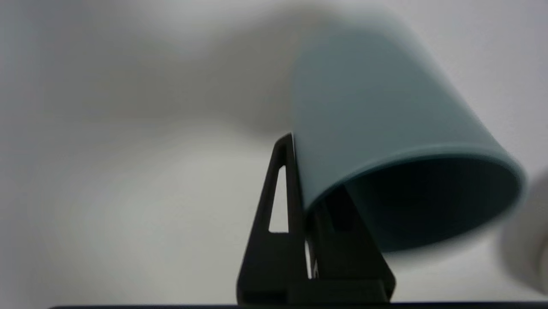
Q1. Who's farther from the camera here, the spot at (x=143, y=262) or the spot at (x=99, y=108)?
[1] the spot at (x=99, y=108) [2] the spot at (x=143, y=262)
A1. [2] the spot at (x=143, y=262)

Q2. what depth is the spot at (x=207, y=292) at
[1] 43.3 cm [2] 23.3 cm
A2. [2] 23.3 cm

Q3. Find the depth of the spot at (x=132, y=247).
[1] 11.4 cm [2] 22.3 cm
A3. [2] 22.3 cm

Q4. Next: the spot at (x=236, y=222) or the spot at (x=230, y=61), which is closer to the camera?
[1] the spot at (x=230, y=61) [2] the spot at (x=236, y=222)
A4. [1] the spot at (x=230, y=61)

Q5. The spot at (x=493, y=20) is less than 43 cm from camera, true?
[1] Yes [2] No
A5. [1] Yes

